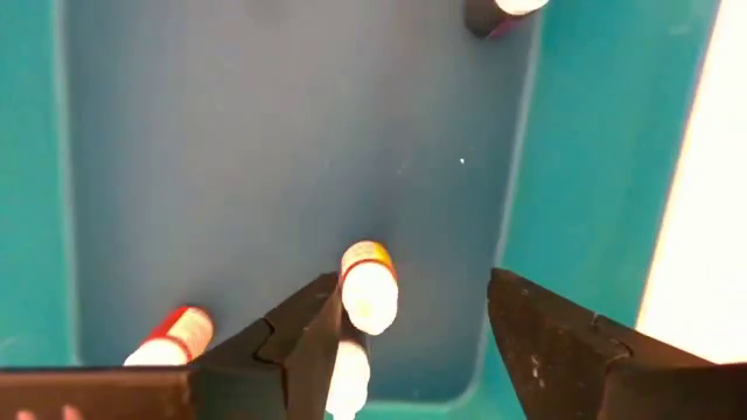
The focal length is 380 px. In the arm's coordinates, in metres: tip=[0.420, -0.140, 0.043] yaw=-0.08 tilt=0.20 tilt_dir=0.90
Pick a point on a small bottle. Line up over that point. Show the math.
Small bottle: pixel (175, 344)
Where the gripper would land: (392, 245)
Gap right in the picture: about -0.076 m
Gap up in the picture: about -0.027 m
Picture right, in the arm's axes = (cos(yaw), sin(yaw)) = (cos(-0.08), sin(-0.08)) = (0.997, -0.080)
Picture up, in the arm's axes = (-sin(yaw), cos(yaw)) = (0.080, 0.997)
Move = gap right * picture right + gap up * picture up = -0.076 * (0.997, -0.080) + (-0.027) * (0.080, 0.997) = (-0.078, -0.021) m
Target = tip + move = (0.420, -0.140) + (-0.078, -0.021) = (0.342, -0.161) m
Length of the move = sqrt((-0.078)^2 + (-0.021)^2) = 0.081 m
Lined up before the move (within 0.02 m)? 0.081 >= 0.02, so no
